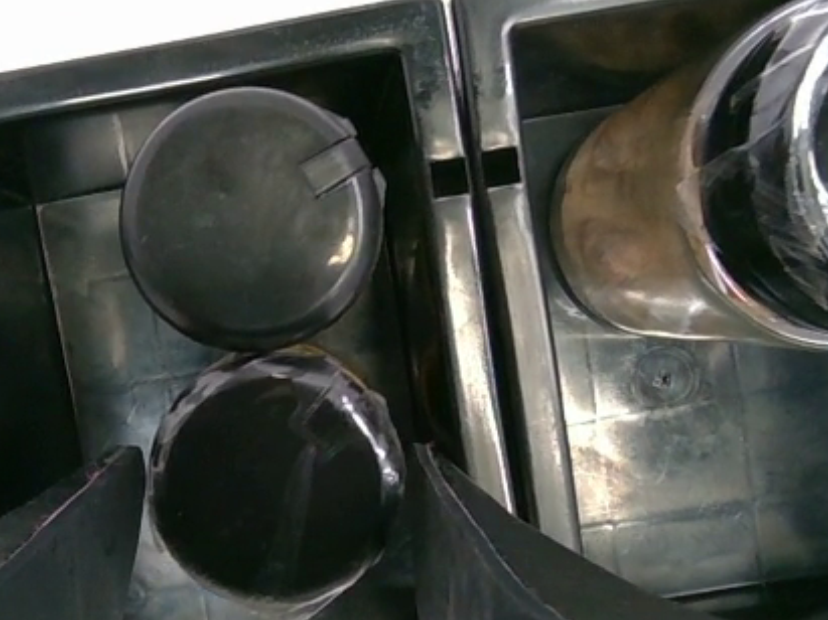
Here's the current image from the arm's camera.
Prompt: Would you say the plain-lid jar located at 250,210 or the black tray is farther from the camera?
Response: the black tray

Prompt: Does the plain-lid jar located at 250,210 stretch wider than 3 cm? (yes/no)
Response: yes

Prompt: The wrapped-lid jar located at 272,461 is how far from the camera in cm?
Response: 12.3 cm

